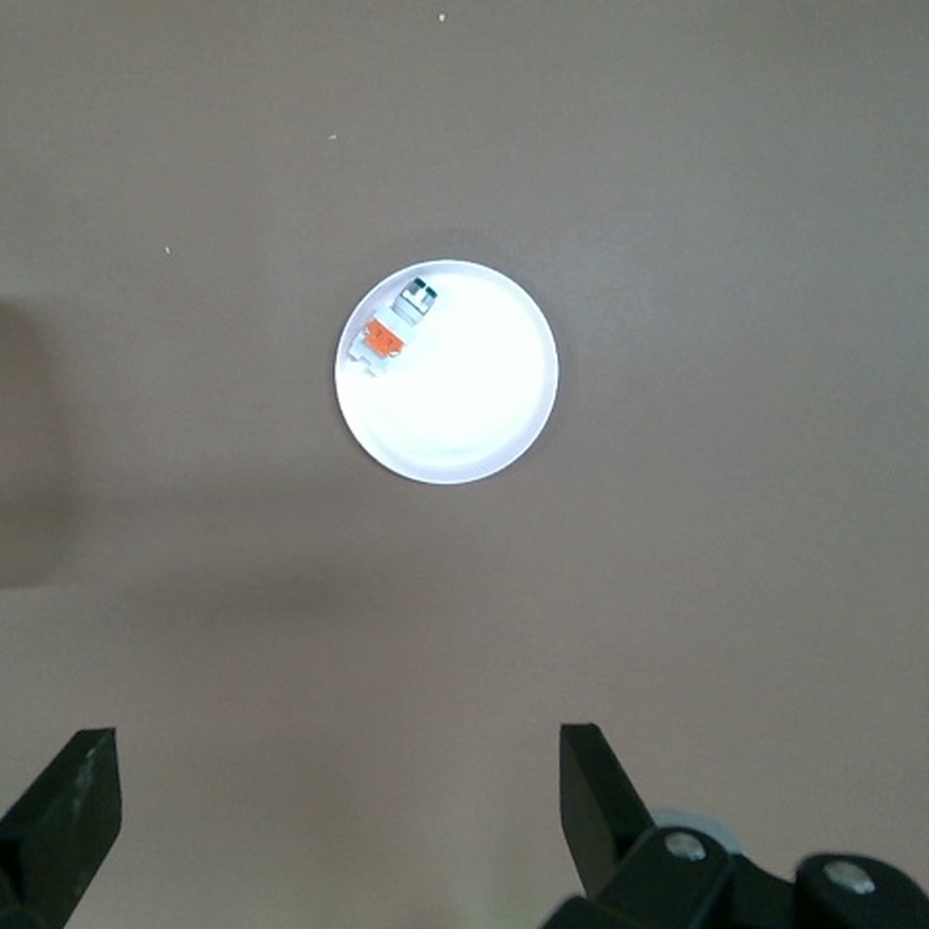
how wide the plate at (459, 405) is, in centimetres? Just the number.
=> 18.3
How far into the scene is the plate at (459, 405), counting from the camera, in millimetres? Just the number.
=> 639
